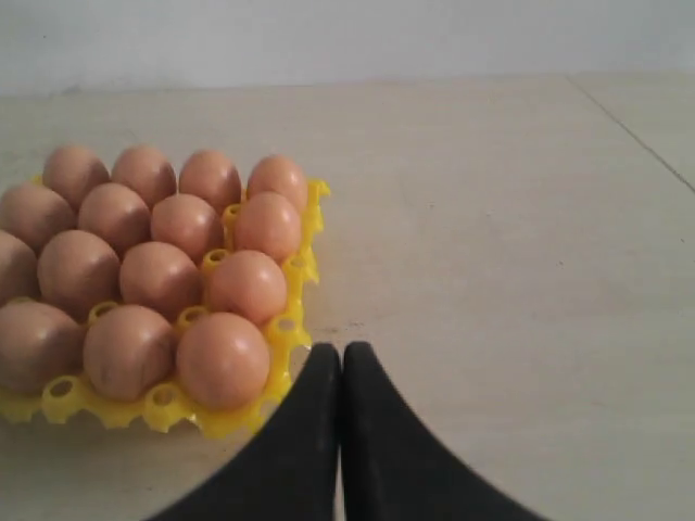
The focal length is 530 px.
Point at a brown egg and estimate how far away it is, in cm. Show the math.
Location: (223, 355)
Endpoints: (223, 313), (223, 409)
Span in pixels = 409 - 313 = 96 px
True span ~ 4.5 cm
Distance = focal length * true span / span in pixels = 530 * 4.5 / 96 = 24.8 cm
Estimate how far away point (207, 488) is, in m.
0.066
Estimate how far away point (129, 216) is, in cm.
33.6
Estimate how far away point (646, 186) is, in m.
0.487
